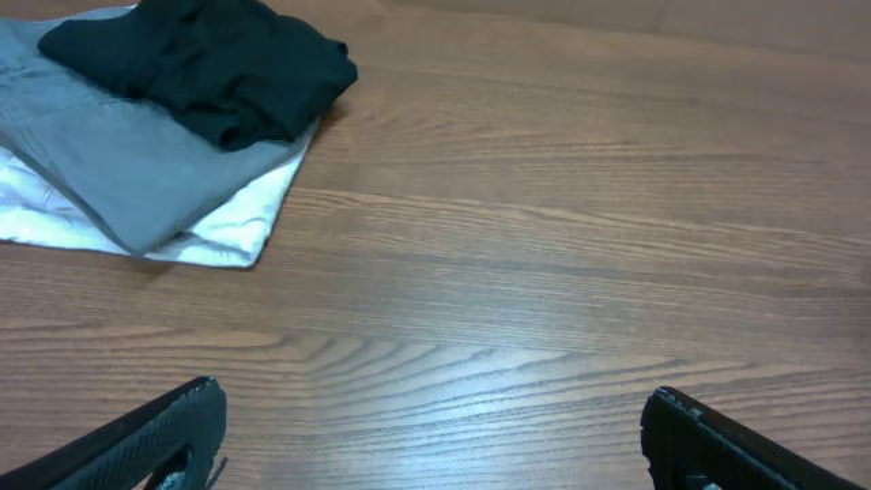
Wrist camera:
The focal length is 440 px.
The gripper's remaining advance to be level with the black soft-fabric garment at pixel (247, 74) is 0.356 meters.
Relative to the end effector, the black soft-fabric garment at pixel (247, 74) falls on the left.
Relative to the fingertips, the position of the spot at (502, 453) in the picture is lower.
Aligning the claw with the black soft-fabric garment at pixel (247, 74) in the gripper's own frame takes 0.173 meters to the left and 0.037 meters up.
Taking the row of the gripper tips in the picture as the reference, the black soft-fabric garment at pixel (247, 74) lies above it.
